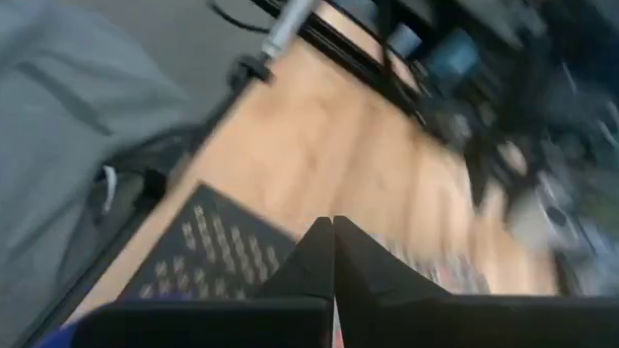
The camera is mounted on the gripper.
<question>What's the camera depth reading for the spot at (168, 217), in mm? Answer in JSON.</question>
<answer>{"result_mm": 360}</answer>
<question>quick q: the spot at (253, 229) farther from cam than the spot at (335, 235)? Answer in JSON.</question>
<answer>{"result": true}</answer>
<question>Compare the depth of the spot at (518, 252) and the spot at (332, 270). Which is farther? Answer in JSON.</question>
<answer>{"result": "spot at (518, 252)"}</answer>
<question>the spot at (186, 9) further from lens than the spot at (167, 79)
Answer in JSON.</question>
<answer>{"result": true}</answer>
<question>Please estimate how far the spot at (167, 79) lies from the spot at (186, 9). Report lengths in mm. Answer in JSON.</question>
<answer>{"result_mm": 198}</answer>
